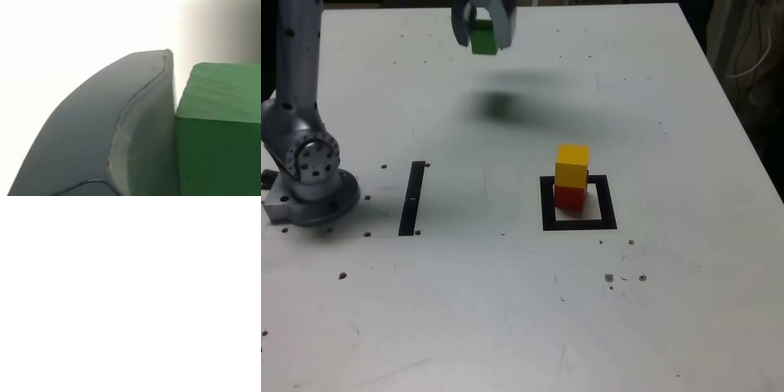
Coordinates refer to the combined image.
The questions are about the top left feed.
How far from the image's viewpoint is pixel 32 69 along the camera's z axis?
29.2cm

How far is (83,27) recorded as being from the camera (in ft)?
0.86

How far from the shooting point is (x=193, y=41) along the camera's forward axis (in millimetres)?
244

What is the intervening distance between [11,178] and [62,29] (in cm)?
16.4

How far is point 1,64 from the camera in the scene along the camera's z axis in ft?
0.98

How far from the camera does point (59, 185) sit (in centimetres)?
7.8

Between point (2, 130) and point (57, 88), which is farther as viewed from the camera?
point (2, 130)

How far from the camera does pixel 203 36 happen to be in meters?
0.24

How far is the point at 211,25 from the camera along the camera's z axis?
0.23 metres

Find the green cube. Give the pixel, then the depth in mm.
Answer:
(241, 132), 110 mm

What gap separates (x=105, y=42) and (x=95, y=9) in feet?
0.07

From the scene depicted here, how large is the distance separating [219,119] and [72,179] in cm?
5.0

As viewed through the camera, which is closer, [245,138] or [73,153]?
[73,153]

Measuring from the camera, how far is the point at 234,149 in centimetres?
11.3

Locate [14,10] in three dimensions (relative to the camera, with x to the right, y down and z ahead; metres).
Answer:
(-0.076, -0.058, 0.269)

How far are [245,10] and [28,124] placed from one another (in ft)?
0.62

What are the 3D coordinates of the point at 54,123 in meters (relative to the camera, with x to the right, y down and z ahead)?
(-0.017, 0.006, 0.094)

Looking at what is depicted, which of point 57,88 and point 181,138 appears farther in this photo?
point 57,88
